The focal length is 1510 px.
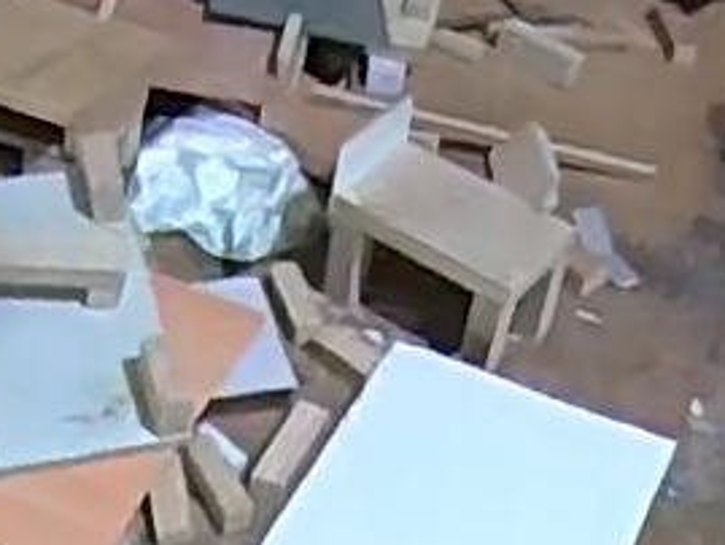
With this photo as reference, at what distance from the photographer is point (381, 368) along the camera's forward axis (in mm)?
805

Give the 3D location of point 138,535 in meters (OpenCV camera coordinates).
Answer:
(-0.105, 0.123, 0.704)

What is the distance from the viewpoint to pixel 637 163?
3.337 feet

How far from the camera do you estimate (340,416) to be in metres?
0.777

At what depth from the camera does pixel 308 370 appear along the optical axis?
0.802 metres

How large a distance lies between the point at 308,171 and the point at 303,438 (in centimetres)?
19.9

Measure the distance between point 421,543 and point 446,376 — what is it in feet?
0.371

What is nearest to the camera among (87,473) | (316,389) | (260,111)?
(87,473)

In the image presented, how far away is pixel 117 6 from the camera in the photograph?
3.132 feet

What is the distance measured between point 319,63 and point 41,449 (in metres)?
0.406

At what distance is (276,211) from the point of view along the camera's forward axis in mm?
884

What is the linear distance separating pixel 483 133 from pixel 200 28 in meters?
0.200

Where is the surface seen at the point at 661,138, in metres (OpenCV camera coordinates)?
(0.204, -0.091, 1.038)

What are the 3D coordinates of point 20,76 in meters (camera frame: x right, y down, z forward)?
(-0.187, -0.107, 0.826)

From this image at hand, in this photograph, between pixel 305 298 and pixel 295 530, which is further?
pixel 305 298

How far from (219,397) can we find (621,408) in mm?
225

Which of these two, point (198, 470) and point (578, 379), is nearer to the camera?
point (198, 470)

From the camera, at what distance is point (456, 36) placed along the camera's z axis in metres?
1.084

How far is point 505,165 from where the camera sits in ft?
3.227

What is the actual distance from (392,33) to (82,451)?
430mm

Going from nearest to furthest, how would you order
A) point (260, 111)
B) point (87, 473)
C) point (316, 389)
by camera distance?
point (87, 473) → point (316, 389) → point (260, 111)

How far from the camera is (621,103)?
1.058 metres

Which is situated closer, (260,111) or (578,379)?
(578,379)
